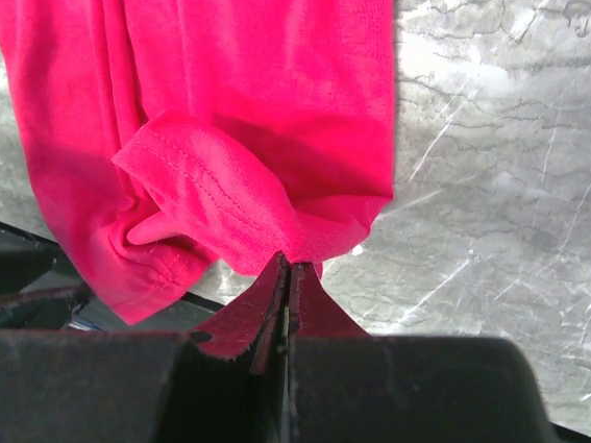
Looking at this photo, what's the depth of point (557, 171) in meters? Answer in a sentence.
The depth at point (557, 171) is 0.170 metres.
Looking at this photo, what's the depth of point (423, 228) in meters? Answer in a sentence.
The depth at point (423, 228) is 0.202 metres.
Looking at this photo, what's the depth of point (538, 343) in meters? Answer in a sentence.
The depth at point (538, 343) is 0.210 metres.
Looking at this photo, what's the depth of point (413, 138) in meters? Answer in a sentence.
The depth at point (413, 138) is 0.185 metres.
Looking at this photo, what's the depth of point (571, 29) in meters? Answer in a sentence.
The depth at point (571, 29) is 0.147 metres.
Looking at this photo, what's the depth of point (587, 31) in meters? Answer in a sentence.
The depth at point (587, 31) is 0.146 metres.
